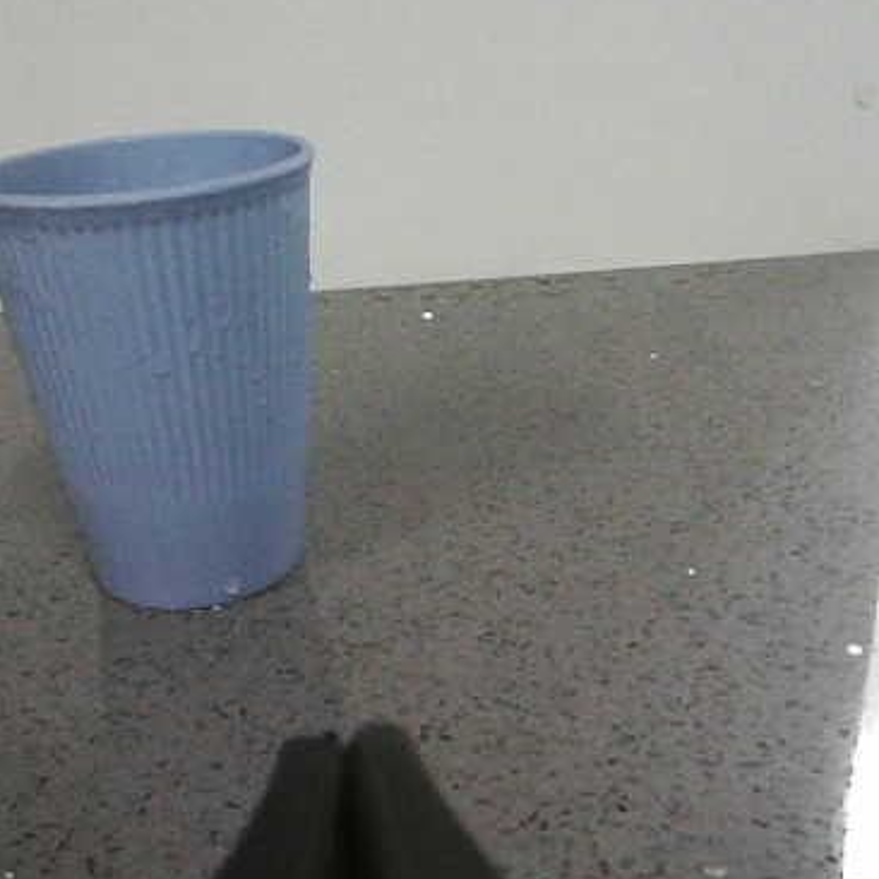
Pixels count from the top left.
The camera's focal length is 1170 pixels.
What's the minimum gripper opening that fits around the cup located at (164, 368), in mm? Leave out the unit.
67
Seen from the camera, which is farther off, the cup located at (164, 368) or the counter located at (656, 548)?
counter
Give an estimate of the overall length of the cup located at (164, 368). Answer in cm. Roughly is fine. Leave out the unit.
12
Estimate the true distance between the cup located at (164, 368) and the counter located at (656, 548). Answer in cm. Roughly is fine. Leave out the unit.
14
